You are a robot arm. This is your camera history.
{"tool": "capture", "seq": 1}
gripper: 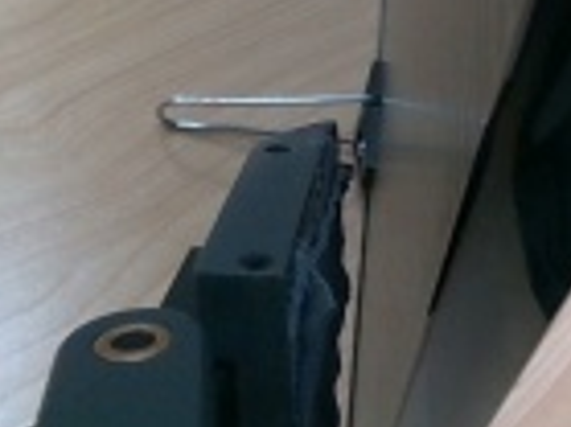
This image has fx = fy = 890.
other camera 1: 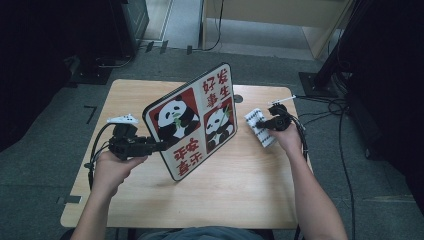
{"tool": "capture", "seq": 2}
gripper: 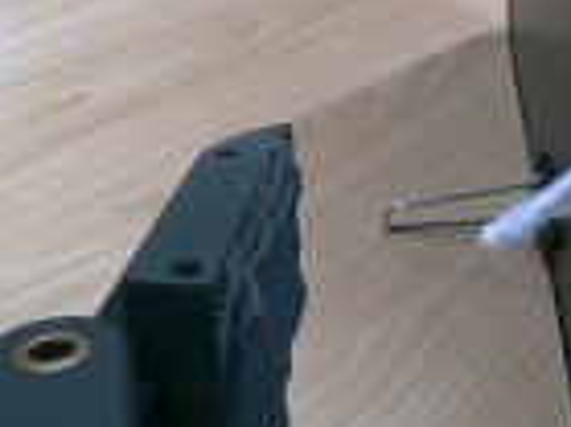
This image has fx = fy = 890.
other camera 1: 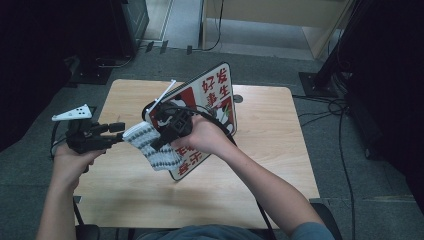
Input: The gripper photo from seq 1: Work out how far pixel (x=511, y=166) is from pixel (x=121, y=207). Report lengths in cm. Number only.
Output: 23.2
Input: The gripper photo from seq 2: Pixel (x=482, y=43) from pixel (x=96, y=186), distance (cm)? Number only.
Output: 22.7
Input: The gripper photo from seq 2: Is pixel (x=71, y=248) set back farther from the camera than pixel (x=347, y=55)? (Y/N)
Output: N.
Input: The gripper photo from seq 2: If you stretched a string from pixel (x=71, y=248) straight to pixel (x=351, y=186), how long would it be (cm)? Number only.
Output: 11.7
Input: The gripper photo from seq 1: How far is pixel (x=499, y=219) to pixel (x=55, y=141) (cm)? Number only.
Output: 23.9
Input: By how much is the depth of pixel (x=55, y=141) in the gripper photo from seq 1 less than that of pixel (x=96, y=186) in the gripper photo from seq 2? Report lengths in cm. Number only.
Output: 6.5
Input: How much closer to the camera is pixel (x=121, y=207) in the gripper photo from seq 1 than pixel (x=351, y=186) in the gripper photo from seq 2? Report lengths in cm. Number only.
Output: 9.6
